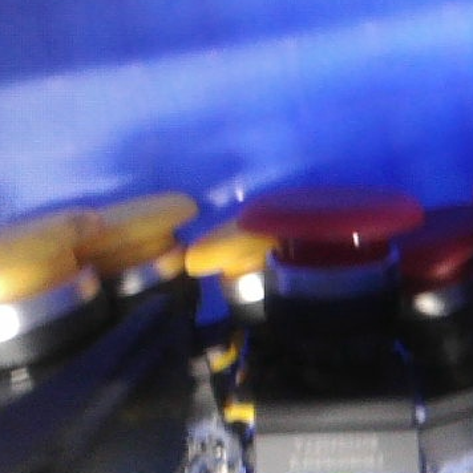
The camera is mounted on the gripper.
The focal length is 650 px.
In this photo, the way the yellow button at (233, 253) must go, left or right, to reach the red button at (440, 253) is right.
In the photo, the yellow button at (233, 253) appears, relative to the big red-capped button at (322, 226), more to the left.
